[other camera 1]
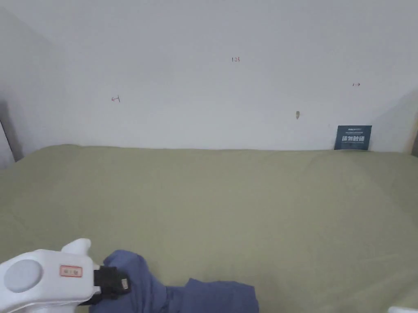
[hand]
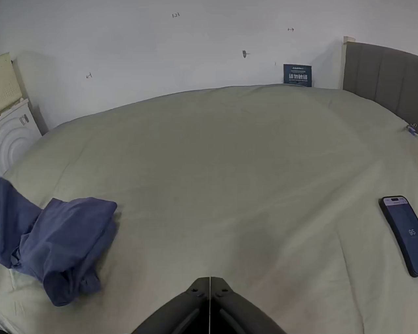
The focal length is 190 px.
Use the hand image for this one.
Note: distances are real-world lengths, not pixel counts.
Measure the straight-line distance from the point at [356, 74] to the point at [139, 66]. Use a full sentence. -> In the real scene, the point at [356, 74] and the point at [139, 66] are separated by 119 cm, point to point.
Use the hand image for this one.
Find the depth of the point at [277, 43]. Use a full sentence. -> The point at [277, 43] lies at roughly 86 cm from the camera.
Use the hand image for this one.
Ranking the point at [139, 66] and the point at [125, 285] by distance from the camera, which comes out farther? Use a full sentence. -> Between the point at [139, 66] and the point at [125, 285], the greater distance from the camera belongs to the point at [139, 66].
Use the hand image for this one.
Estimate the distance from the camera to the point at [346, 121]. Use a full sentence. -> Relative to the camera, the point at [346, 121] sits at a depth of 46 cm.
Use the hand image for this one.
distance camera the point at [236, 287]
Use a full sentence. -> The picture puts the point at [236, 287] at a depth of 17 cm.
